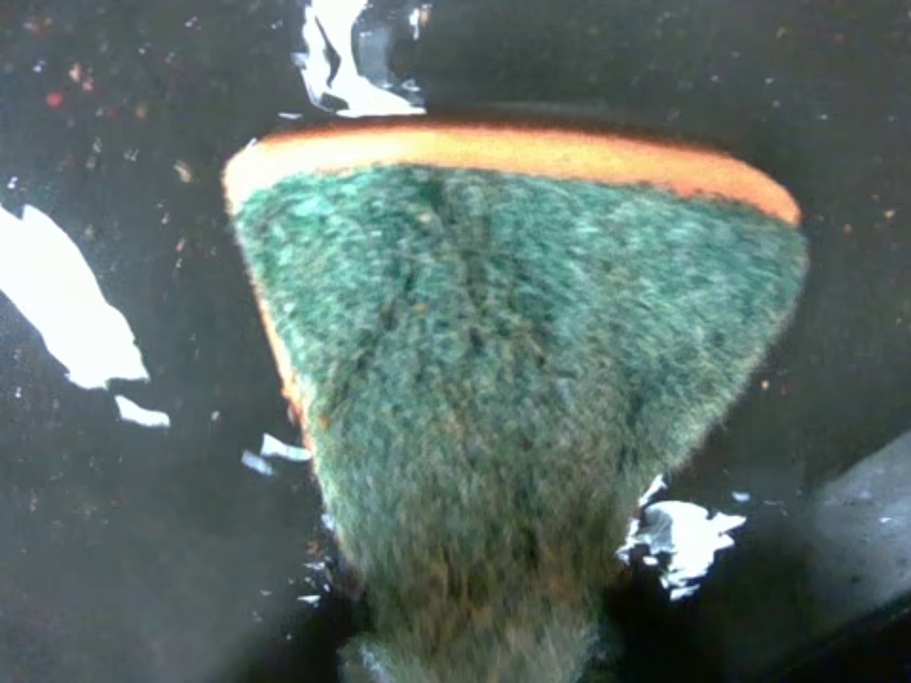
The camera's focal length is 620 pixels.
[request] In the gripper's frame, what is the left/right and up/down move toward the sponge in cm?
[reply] 0.6 centimeters right, then 4.6 centimeters up
